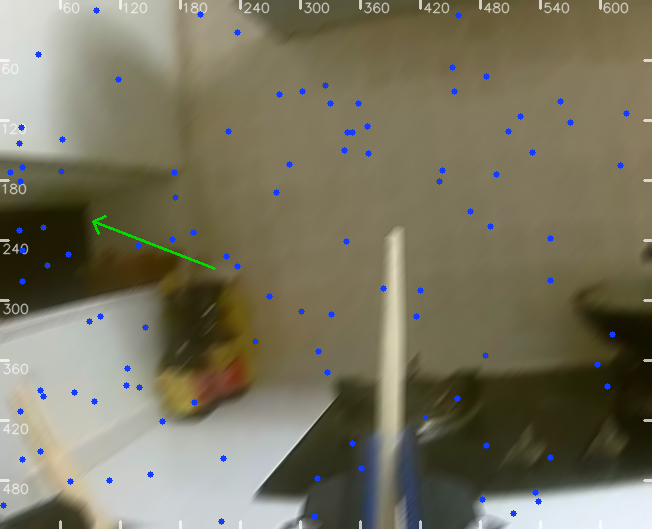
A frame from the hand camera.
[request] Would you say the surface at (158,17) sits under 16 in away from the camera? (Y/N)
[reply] N
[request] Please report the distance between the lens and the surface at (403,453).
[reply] approx. 4.1 in
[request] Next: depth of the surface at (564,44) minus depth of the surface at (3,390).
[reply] approx. 10.3 in
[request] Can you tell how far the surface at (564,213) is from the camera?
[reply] approx. 31.9 in
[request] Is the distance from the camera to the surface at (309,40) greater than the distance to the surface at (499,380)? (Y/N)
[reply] Y
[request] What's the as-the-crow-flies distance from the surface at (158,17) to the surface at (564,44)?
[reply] approx. 34.5 in
